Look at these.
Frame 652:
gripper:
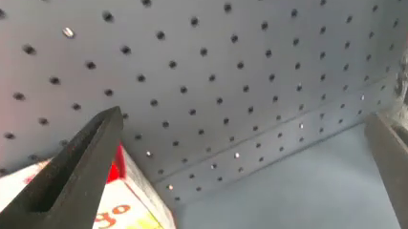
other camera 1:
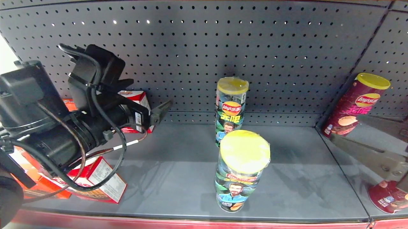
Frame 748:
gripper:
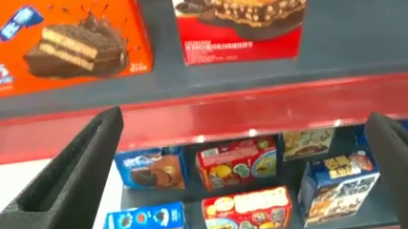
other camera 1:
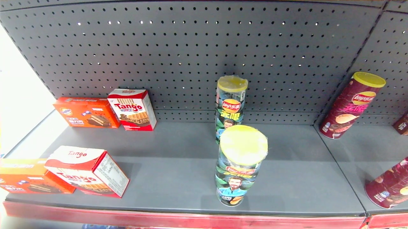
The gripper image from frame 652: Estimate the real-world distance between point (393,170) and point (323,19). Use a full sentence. Going straight from point (393,170) to point (323,19) covers 17.8 centimeters.
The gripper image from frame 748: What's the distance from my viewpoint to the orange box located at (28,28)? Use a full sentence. The distance between the lens and the orange box located at (28,28) is 22.6 centimeters.
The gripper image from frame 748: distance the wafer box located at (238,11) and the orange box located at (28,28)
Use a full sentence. The direct distance between the wafer box located at (238,11) and the orange box located at (28,28) works out to 14.6 centimeters.
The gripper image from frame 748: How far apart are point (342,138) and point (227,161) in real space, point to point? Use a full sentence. Between point (342,138) and point (227,161), the distance is 26.0 centimeters.
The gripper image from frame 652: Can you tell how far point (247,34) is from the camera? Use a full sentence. The range from the camera to point (247,34) is 23.7 centimeters.
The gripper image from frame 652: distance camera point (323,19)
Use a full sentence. The camera sees point (323,19) at a depth of 25.0 centimeters.
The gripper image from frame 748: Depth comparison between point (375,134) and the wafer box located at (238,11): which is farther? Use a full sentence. Of the pair point (375,134) and the wafer box located at (238,11), the one farther out is the wafer box located at (238,11).
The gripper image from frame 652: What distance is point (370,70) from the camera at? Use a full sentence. Point (370,70) lies at roughly 30.3 centimeters from the camera.
